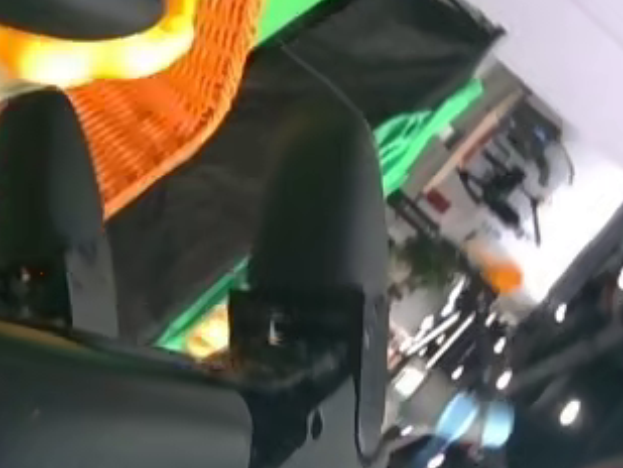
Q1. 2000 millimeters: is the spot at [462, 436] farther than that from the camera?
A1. Nope.

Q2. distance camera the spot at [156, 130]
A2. It's 525 millimeters away.

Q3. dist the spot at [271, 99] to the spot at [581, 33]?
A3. 1597 millimeters or so.

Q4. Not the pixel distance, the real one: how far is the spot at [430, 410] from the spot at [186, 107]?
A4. I get 837 millimeters.

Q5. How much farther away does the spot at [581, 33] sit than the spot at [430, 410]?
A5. About 1147 millimeters.

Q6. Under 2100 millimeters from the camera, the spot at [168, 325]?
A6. Yep.

